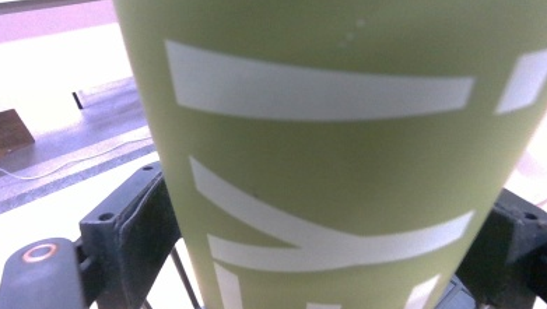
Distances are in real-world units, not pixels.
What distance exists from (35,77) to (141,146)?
54.7cm

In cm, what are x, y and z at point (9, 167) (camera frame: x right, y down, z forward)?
(-130.5, 6.2, 149.1)

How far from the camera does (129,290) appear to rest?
0.225ft

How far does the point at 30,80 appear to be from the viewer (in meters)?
1.163

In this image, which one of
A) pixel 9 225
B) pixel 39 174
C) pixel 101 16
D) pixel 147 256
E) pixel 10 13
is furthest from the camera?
pixel 39 174

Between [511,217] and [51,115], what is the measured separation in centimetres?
233.2

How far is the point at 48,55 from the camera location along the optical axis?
1151 mm

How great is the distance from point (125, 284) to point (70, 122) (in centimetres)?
211.5

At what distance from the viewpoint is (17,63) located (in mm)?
1115

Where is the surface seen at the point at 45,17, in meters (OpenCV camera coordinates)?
(-0.837, -0.504, 1.102)

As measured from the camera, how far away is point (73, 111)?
192.1cm

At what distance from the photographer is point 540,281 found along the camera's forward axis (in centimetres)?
6.5

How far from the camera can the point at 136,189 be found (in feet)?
0.250

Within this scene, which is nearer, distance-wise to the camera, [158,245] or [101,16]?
[158,245]

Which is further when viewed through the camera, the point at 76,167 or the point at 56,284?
the point at 76,167

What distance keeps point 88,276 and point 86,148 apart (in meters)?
1.800

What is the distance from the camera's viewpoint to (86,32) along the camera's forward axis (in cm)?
119.1
